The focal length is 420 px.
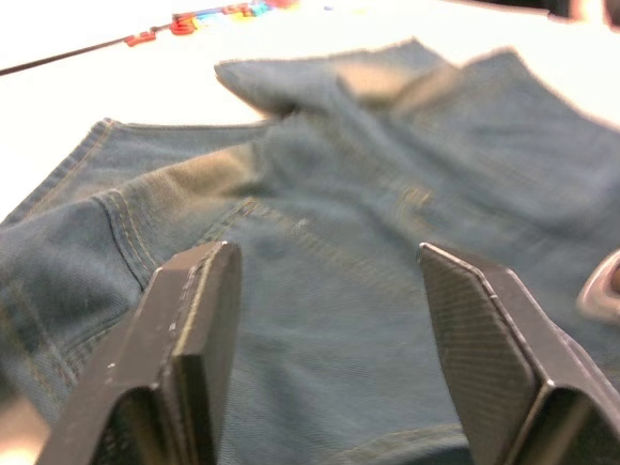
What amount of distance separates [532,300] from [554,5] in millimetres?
972

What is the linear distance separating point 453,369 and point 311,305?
132mm

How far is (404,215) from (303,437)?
0.152 m

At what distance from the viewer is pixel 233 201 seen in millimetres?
256

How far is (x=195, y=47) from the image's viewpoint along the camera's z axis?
0.485 metres

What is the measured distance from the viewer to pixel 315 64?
1.389 ft

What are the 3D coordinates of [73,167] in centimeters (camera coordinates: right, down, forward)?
(-16.5, -4.5, 29.0)

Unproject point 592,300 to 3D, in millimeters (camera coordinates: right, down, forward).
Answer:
(139, 34, 206)

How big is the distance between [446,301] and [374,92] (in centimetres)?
32.4

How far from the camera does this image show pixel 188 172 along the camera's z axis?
0.869ft

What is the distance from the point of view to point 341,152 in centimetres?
31.0

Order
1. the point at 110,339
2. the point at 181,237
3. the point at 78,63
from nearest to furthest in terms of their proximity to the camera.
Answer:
the point at 110,339, the point at 181,237, the point at 78,63

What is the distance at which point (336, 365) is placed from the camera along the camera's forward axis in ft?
0.602

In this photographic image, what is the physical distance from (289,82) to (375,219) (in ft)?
0.603

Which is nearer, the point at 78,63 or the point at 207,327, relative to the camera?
the point at 207,327

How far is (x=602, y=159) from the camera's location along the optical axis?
1.029 ft

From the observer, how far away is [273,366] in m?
0.181

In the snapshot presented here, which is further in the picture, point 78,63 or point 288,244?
point 78,63

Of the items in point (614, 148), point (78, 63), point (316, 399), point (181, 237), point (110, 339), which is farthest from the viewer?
point (78, 63)

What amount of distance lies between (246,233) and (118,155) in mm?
135

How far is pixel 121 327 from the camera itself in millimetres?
62

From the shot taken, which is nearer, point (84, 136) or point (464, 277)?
point (464, 277)

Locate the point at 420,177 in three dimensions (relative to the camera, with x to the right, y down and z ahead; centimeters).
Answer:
(7.7, -3.8, 29.5)
